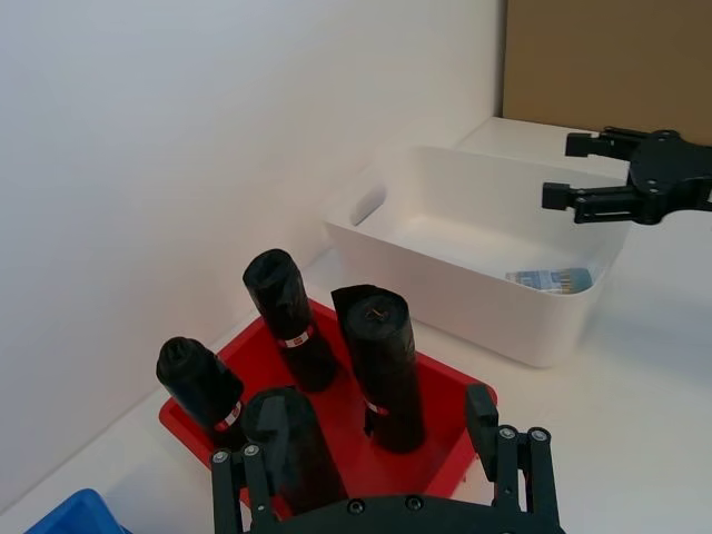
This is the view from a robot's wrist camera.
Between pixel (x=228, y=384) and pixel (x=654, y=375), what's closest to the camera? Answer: pixel (x=228, y=384)
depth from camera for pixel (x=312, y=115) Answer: 538 millimetres
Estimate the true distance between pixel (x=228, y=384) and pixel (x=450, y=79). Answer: 627 millimetres
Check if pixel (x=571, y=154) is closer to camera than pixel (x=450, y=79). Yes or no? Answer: yes
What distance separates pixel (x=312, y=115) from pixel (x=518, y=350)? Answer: 359 millimetres
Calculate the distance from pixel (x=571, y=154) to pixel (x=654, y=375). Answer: 226 millimetres
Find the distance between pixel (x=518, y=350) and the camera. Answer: 422 millimetres
